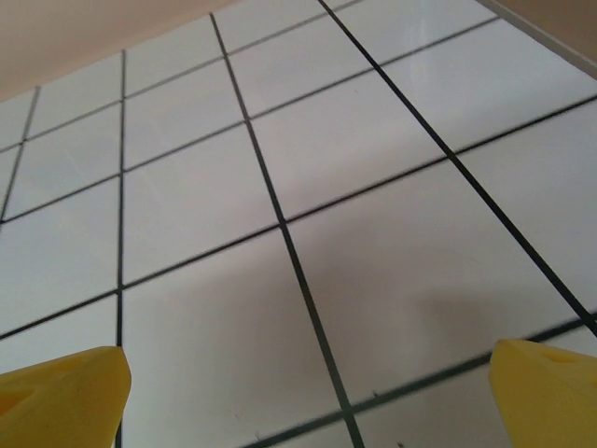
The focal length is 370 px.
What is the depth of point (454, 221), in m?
0.179
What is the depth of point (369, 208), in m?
0.196
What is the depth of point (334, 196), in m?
0.207
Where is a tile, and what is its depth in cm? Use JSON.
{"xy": [196, 105], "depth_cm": 29.4}
